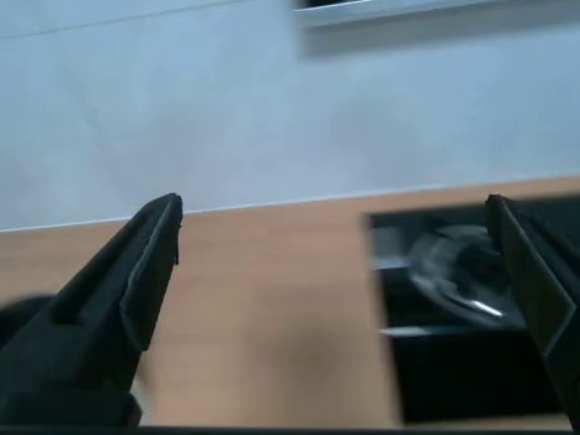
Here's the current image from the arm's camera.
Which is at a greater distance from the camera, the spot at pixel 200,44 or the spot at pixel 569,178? spot at pixel 569,178
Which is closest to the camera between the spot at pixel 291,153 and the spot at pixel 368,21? spot at pixel 368,21
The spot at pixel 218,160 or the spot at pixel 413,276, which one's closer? spot at pixel 413,276
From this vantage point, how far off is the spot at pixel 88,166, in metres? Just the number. 0.854
